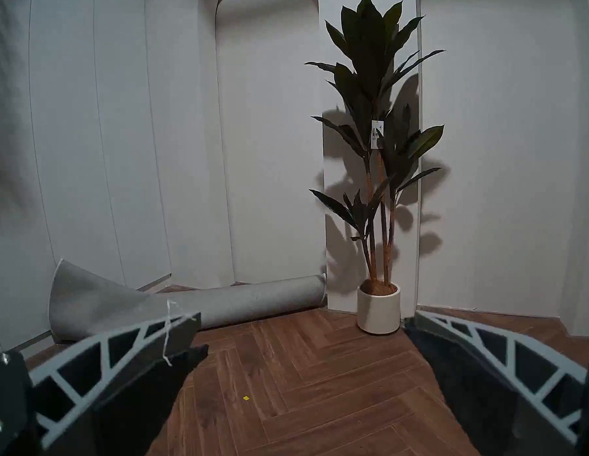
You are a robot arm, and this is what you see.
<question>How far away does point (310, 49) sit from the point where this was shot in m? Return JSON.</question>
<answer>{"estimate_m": 1.78}</answer>
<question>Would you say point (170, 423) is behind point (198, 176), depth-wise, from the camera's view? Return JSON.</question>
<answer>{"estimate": false}</answer>
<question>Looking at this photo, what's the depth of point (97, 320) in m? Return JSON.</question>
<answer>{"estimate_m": 1.59}</answer>
